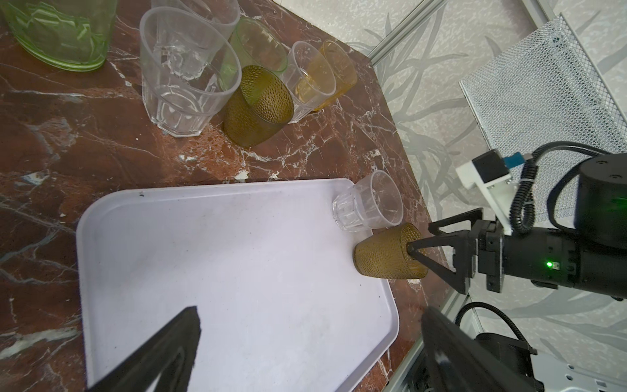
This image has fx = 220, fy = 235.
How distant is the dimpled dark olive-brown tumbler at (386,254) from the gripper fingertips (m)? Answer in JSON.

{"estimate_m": 0.252}

